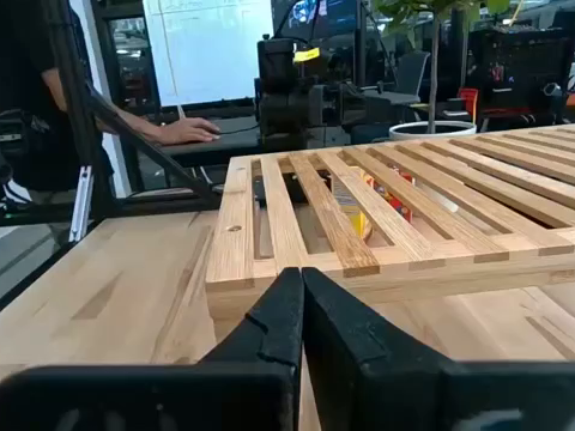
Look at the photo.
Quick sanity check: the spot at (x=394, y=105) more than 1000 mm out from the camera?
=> No.
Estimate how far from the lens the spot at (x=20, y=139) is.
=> The range from the camera to the spot at (x=20, y=139) is 717 mm.
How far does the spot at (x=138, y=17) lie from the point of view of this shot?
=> The distance from the camera to the spot at (x=138, y=17) is 3376 mm.
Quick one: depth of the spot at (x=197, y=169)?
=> The estimated depth of the spot at (x=197, y=169) from the camera is 1170 mm.
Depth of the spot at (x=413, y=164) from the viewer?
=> The photo places the spot at (x=413, y=164) at a depth of 312 mm.
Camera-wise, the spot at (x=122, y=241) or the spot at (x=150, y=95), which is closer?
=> In the depth comparison of the spot at (x=122, y=241) and the spot at (x=150, y=95), the closer one is the spot at (x=122, y=241).
